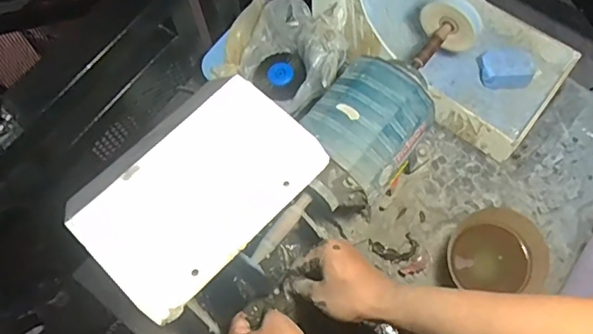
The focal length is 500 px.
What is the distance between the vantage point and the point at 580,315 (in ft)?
1.31

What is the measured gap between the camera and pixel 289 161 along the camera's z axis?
16.27 inches

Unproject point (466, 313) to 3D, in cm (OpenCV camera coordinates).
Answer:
(15.2, 13.1, 45.0)

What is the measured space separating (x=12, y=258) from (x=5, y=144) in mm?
188

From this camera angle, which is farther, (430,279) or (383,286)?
(430,279)

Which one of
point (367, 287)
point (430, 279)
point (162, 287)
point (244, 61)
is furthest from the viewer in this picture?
point (244, 61)

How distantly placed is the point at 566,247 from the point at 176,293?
0.56 m

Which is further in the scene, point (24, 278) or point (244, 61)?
point (244, 61)

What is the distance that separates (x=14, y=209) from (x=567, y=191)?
0.77 meters

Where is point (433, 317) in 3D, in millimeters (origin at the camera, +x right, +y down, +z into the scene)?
(127, 140, 465)

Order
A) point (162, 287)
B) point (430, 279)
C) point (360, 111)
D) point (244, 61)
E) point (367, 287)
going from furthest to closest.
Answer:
point (244, 61)
point (430, 279)
point (360, 111)
point (367, 287)
point (162, 287)

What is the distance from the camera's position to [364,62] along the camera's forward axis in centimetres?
61.3

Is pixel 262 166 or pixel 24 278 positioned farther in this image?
pixel 24 278

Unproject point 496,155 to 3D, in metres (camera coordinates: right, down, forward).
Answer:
(0.292, -0.017, 0.729)

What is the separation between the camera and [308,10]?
757 mm

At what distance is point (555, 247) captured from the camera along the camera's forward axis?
0.70 metres

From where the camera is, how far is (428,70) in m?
0.79

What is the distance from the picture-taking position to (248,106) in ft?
1.40

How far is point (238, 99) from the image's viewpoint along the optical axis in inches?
16.91

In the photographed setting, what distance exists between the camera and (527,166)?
0.75 metres

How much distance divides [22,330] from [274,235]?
424 mm

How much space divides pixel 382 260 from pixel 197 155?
14.62 inches

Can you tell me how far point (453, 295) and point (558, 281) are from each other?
0.933ft
